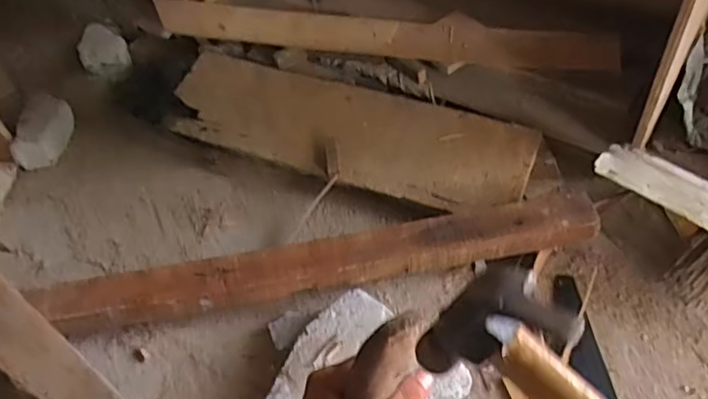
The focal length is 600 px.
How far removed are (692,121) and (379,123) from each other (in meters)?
0.510

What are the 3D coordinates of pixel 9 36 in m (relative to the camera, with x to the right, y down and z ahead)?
(-0.777, -0.367, 1.350)

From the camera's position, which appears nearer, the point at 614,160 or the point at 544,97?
the point at 614,160

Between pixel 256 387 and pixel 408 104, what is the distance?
1.747 feet

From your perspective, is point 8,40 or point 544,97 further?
point 8,40

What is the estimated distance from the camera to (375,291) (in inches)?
34.37

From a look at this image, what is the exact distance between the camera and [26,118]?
3.476 ft

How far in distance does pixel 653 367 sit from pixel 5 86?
1271 millimetres

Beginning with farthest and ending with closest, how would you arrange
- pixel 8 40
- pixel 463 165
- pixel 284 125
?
pixel 8 40, pixel 284 125, pixel 463 165

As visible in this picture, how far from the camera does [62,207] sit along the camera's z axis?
101.3 centimetres

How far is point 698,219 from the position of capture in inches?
30.40

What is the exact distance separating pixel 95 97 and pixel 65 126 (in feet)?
0.421

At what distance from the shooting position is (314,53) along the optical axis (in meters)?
1.184

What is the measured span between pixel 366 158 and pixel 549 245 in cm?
32.1

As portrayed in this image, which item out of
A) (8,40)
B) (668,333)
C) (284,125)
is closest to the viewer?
(668,333)

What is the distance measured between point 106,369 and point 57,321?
10.1 centimetres

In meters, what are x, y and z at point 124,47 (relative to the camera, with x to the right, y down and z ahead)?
(-0.471, -0.312, 1.234)

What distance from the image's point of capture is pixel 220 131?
1.067 meters

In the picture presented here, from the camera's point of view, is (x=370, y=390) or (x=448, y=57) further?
(x=448, y=57)

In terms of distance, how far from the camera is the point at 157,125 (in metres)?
1.107

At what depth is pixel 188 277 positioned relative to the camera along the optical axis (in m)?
0.791

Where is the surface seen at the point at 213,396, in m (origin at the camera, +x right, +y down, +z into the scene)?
(-0.182, 0.254, 0.774)

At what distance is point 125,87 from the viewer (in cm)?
121.1
